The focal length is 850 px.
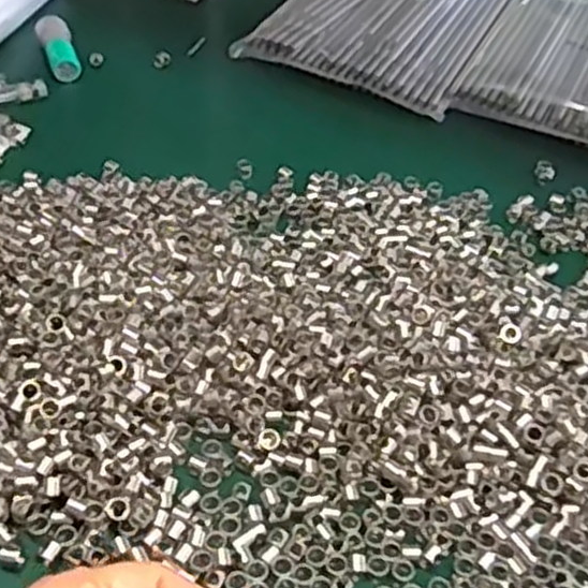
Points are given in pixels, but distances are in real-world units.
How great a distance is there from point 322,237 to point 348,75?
8.11 inches

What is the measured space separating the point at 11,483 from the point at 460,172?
379 mm

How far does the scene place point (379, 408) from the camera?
42.4 centimetres

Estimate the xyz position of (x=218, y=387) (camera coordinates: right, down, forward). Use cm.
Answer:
(-3.9, 4.9, 43.9)

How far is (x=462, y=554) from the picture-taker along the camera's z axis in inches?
15.10

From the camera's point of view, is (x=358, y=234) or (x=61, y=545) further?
(x=358, y=234)

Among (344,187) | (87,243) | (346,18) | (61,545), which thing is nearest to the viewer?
(61,545)

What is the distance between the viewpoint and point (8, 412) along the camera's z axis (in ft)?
1.388

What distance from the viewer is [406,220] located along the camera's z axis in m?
0.563

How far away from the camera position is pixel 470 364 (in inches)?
17.59

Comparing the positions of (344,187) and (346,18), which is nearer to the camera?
(344,187)

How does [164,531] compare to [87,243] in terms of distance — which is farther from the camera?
[87,243]

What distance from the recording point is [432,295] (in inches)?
19.38

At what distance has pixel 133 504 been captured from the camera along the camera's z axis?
1.279 feet

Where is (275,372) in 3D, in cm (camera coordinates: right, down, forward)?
(-1.0, 4.2, 44.6)

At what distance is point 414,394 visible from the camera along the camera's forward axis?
427 millimetres

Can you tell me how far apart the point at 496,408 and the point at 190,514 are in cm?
16.2

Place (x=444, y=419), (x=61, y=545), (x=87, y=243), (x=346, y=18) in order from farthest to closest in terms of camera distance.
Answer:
(x=346, y=18), (x=87, y=243), (x=444, y=419), (x=61, y=545)

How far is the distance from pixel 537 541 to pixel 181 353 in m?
0.202

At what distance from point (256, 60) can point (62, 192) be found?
24.1cm

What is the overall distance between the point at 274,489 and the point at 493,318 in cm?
16.2

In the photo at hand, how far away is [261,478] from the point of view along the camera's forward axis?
1.345ft

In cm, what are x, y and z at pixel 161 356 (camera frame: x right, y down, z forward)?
(-6.9, 3.3, 44.9)
